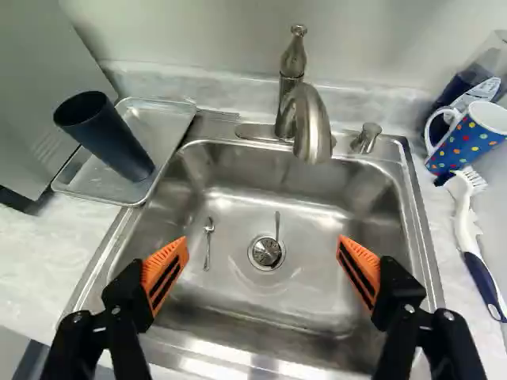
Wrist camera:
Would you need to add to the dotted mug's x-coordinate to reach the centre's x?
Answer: No
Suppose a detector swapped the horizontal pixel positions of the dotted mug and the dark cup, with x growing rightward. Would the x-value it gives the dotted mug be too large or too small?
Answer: Too small
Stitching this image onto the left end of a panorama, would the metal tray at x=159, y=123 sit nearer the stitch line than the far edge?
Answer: No
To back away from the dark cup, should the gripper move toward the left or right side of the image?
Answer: Right
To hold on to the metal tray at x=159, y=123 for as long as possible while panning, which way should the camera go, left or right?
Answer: Left
